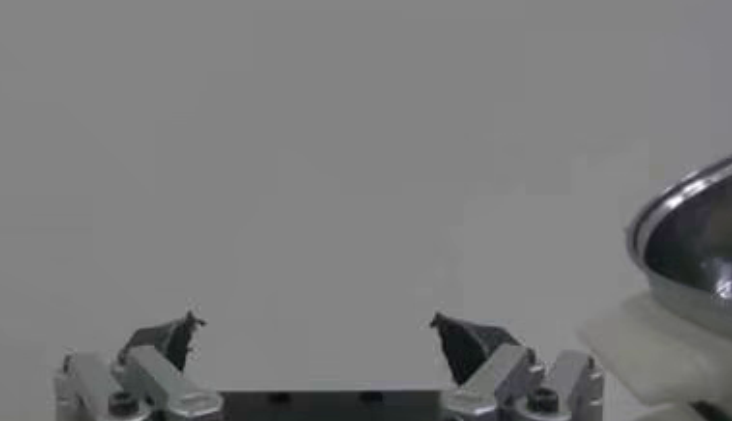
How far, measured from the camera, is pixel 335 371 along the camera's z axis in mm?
650

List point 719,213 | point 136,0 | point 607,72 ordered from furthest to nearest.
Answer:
point 607,72 > point 136,0 > point 719,213

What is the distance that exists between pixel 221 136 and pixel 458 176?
23.0 cm

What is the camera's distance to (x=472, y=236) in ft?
2.10

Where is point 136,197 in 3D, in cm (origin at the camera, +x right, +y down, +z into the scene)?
(-22.1, -1.2, 58.7)

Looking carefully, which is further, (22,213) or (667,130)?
(667,130)

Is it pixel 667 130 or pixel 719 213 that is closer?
pixel 719 213

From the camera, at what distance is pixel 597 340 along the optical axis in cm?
33.4

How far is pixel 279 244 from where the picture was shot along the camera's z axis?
2.020 feet

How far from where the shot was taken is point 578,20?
0.61 m

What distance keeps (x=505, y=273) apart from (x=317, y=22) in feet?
0.99

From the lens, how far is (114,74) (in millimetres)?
562

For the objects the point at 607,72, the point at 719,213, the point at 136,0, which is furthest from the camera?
the point at 607,72

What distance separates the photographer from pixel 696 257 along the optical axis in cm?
39.8

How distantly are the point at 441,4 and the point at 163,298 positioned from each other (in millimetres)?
386

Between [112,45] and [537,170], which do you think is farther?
[537,170]

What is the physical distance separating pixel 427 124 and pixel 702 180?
0.26m

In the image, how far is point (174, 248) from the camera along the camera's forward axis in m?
0.60

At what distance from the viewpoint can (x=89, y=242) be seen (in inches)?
23.18

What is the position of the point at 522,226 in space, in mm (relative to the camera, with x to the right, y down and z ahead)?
(149, 15, 643)

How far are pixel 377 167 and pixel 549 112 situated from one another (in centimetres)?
17.0

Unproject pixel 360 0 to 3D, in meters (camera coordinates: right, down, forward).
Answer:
(-0.006, -0.193, 0.581)

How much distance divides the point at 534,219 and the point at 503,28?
185 millimetres
